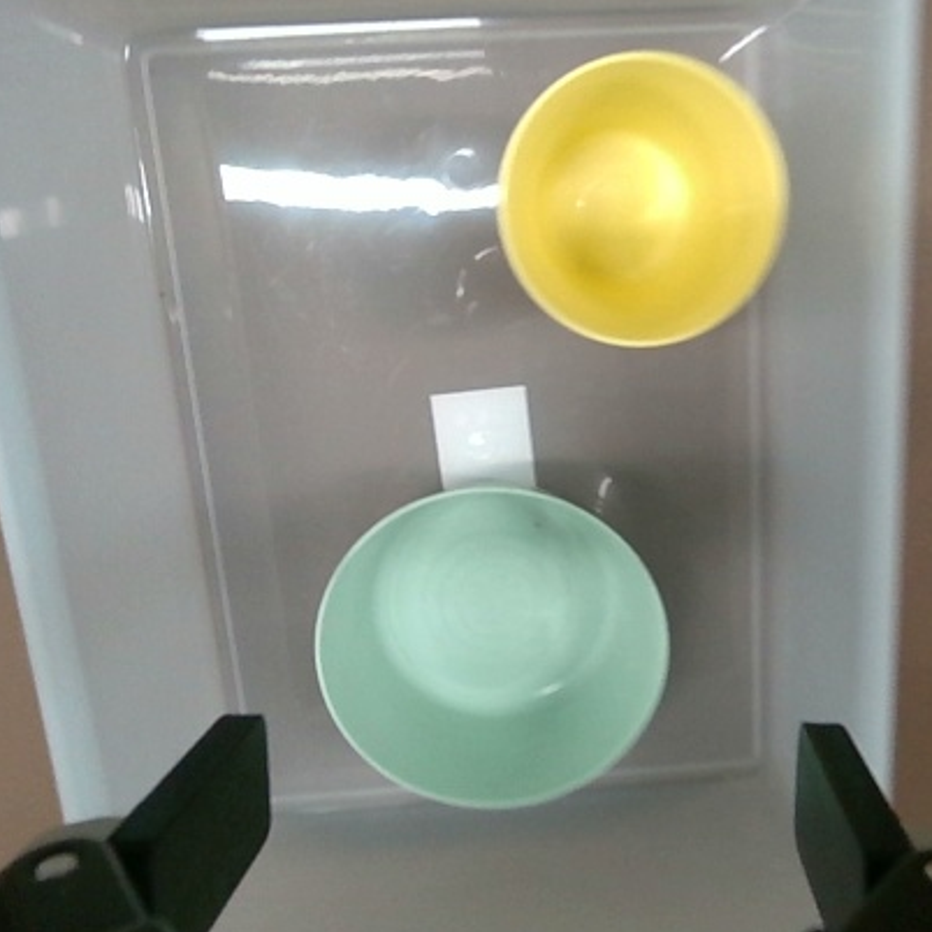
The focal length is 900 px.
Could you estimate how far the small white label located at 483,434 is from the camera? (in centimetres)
Roughly 33.9 cm from the viewpoint.

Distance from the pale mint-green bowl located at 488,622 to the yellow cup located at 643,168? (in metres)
My estimate is 0.183 m.

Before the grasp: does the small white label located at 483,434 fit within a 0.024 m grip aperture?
No

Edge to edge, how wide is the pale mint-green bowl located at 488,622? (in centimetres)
Looks like 12.2 cm.

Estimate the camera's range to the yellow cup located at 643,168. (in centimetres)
31.7 cm.

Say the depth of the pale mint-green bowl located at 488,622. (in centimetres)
35.6 cm.

